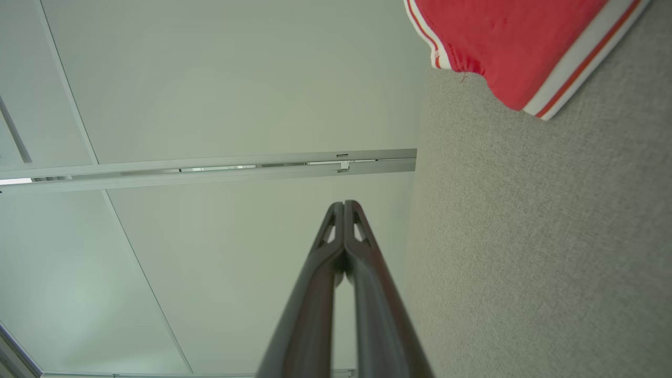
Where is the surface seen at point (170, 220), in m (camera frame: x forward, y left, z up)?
(0.637, 0.406, -0.080)

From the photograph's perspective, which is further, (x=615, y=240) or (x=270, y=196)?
(x=270, y=196)

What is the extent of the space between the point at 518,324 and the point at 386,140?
507 mm

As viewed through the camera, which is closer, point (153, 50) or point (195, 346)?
point (153, 50)

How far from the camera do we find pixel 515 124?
6.07 inches

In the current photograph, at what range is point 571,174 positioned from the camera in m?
0.123

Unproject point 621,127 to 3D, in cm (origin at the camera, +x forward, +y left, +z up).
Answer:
(9.9, -11.5, 2.5)

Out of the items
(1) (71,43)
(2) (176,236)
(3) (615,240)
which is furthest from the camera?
(2) (176,236)

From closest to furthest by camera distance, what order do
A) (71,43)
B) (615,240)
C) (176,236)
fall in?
(615,240) < (71,43) < (176,236)

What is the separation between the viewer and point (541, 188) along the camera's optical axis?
0.141 m

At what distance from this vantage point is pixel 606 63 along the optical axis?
10.1cm

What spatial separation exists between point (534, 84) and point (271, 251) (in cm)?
64.3

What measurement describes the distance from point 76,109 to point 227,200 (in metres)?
0.366

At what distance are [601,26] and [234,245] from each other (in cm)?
70.8

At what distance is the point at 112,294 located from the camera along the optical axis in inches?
28.54

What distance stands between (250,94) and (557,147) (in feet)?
1.714

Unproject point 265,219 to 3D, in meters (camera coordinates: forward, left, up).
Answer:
(0.640, 0.170, -0.076)

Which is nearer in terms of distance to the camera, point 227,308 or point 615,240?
point 615,240

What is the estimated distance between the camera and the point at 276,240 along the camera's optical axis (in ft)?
2.171

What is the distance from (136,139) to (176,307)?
0.490 meters

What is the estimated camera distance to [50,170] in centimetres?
57.5

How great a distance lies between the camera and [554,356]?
0.143 metres

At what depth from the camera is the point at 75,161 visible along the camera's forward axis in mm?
569
